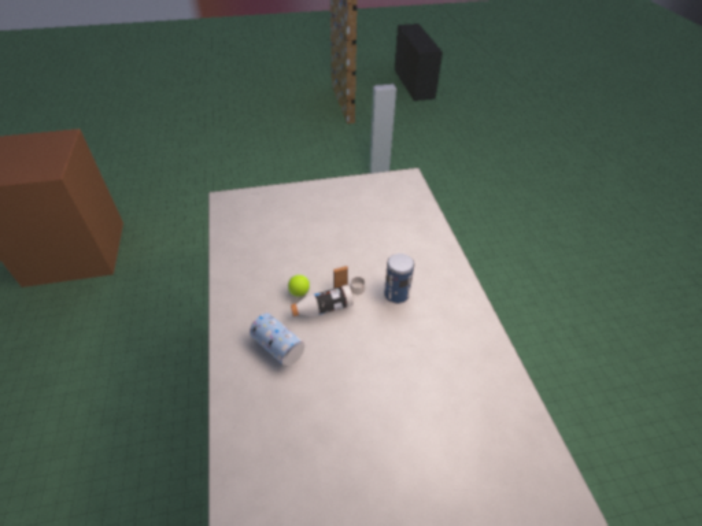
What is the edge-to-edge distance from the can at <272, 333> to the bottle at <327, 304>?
41 millimeters
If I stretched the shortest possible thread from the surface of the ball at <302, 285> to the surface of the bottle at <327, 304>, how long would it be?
17 millimeters
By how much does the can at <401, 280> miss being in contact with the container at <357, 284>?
49 millimeters
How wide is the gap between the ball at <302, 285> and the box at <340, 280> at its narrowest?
59 millimeters
